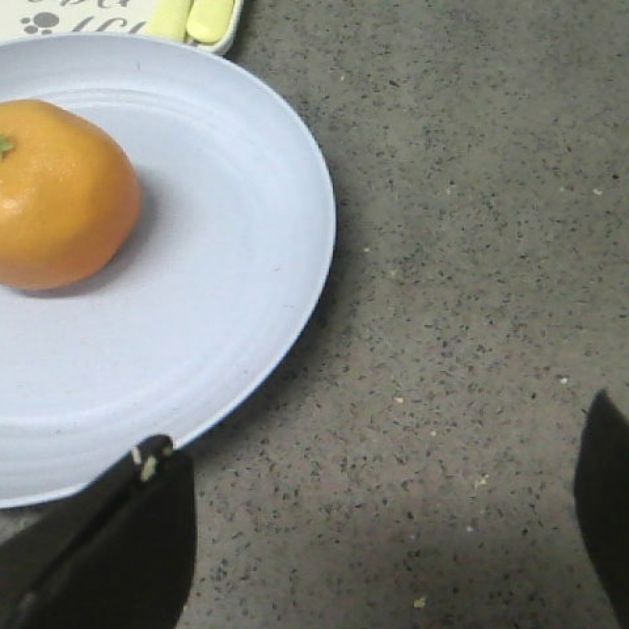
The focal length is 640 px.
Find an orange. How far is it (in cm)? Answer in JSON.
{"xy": [47, 197], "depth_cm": 23.7}
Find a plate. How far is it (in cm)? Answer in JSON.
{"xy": [114, 359], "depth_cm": 25.9}
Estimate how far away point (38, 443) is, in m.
0.236
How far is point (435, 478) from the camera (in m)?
0.241
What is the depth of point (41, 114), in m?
0.250
